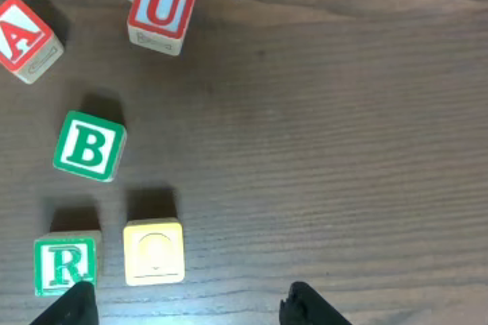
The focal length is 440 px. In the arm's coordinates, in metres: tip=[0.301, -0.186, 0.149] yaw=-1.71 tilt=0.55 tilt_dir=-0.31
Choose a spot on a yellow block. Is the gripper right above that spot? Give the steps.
Yellow block: pixel (151, 235)
Going straight down, the gripper lands at: (157, 241)
Error right in the image ≈ -0.004 m
Error up in the image ≈ 0.004 m
Image right, in the arm's axes = (cos(yaw), sin(yaw)) = (cos(-1.71), sin(-1.71)) = (-0.139, -0.990)
Image up, in the arm's axes = (-sin(yaw), cos(yaw)) = (0.990, -0.139)
Move = error right × image right + error up × image up = -0.004 × (-0.139, -0.990) + 0.004 × (0.990, -0.139) = (0.005, 0.003) m
New position = tip + move = (0.301, -0.186) + (0.005, 0.003) = (0.306, -0.183) m
Distance to move = √(0.005² + 0.003²) = 0.006 m
Lined up (within 0.02 m)? 0.006 < 0.02, so yes
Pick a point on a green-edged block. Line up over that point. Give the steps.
Green-edged block: pixel (92, 140)
Going straight down, the gripper lands at: (157, 241)
Error right in the image ≈ -0.033 m
Error up in the image ≈ 0.051 m
Image right, in the arm's axes = (cos(yaw), sin(yaw)) = (cos(-1.71), sin(-1.71)) = (-0.139, -0.990)
Image up, in the arm's axes = (-sin(yaw), cos(yaw)) = (0.990, -0.139)
Move = error right × image right + error up × image up = -0.033 × (-0.139, -0.990) + 0.051 × (0.990, -0.139) = (0.055, 0.026) m
New position = tip + move = (0.301, -0.186) + (0.055, 0.026) = (0.356, -0.160) m
Distance to move = √(0.055² + 0.026²) = 0.061 m
Lined up before the move (within 0.02 m)? 0.061 ≥ 0.02, so no
